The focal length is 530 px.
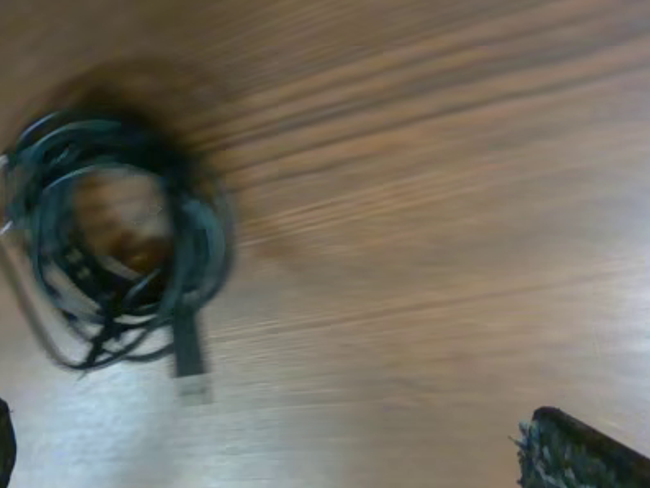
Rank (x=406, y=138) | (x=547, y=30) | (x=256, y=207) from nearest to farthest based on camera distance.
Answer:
(x=547, y=30) < (x=406, y=138) < (x=256, y=207)

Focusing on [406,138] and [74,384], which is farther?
[74,384]

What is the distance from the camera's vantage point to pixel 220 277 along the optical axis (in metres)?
0.245

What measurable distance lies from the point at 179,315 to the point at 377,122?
0.417ft

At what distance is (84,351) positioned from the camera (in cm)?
28.3

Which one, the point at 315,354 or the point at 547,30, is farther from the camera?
the point at 315,354

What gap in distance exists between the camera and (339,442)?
0.870 ft

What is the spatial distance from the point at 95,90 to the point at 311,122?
0.325 ft

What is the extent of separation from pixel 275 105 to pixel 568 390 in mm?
166

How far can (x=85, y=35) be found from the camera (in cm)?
21.6

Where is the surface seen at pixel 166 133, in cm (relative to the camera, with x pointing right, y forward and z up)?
(-6.9, 22.4, 4.8)

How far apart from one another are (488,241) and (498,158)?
0.033 meters

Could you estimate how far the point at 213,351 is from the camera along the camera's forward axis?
263mm

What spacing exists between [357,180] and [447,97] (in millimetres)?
46

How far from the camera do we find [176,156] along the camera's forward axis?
0.741 ft

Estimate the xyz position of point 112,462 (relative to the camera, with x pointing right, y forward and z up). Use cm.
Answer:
(-12.9, 31.3, -13.3)

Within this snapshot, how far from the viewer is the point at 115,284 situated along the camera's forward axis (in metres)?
0.255

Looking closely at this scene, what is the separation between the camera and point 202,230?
0.755 feet

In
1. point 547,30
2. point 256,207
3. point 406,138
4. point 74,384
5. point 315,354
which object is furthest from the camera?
point 74,384

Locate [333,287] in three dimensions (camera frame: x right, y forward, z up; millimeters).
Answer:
(3, 234, -19)

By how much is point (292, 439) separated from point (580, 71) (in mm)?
207

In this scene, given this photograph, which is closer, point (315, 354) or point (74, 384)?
point (315, 354)

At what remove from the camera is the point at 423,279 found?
223mm
